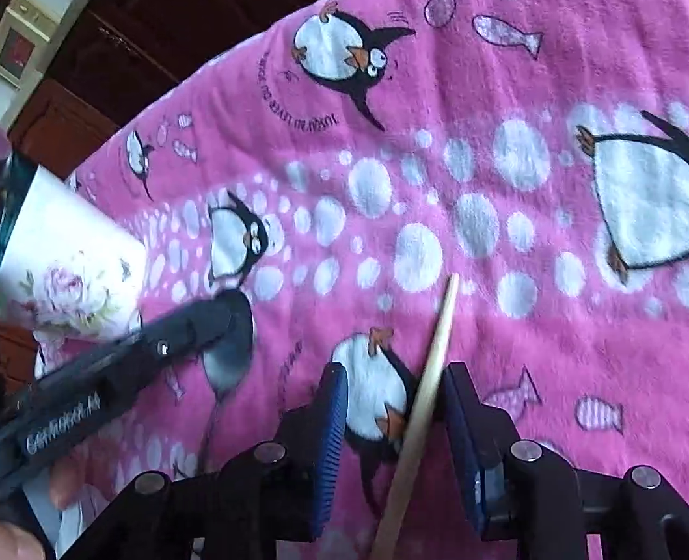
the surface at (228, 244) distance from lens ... 8.2 in
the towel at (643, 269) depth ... 3.6 in
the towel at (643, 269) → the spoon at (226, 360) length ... 6.7 in
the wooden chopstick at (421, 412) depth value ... 4.6 in
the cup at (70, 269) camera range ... 8.7 in
